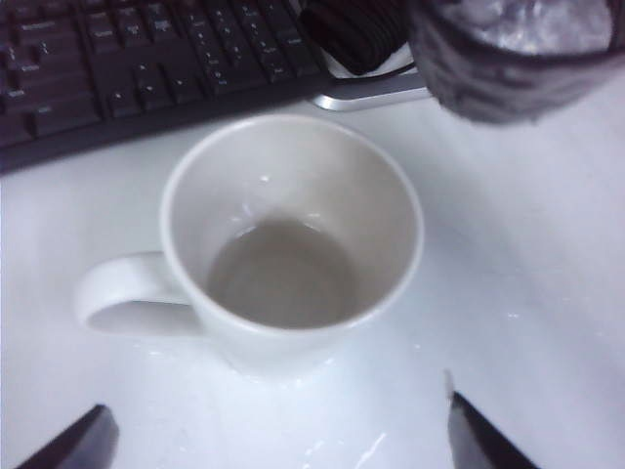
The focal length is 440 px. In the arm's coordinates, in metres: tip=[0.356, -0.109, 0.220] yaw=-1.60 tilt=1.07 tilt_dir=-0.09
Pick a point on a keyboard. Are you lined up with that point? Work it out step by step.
Keyboard: pixel (116, 68)
Going straight down, the gripper lands: below the image
Offset right in the image ≈ -0.114 m
Offset up in the image ≈ 0.223 m
Image right, in the arm's axes = (cos(yaw), sin(yaw)) = (cos(-1.60), sin(-1.60)) = (-0.029, -1.000)
Image up, in the arm's axes = (-sin(yaw), cos(yaw)) = (1.000, -0.029)
Move = offset right × image right + offset up × image up = -0.114 × (-0.029, -1.000) + 0.223 × (1.000, -0.029) = (0.226, 0.108) m
Goal = tip + move = (0.356, -0.109) + (0.226, 0.108) = (0.582, -0.001) m
Distance to move = √(0.226² + 0.108²) = 0.250 m
Lined up (within 0.02 m)? 0.250 ≥ 0.02, so no
